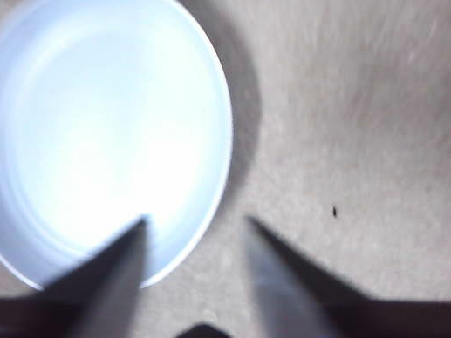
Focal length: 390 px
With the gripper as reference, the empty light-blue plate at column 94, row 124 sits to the left.
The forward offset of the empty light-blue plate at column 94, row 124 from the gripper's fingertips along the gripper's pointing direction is one hundred forty-nine millimetres.
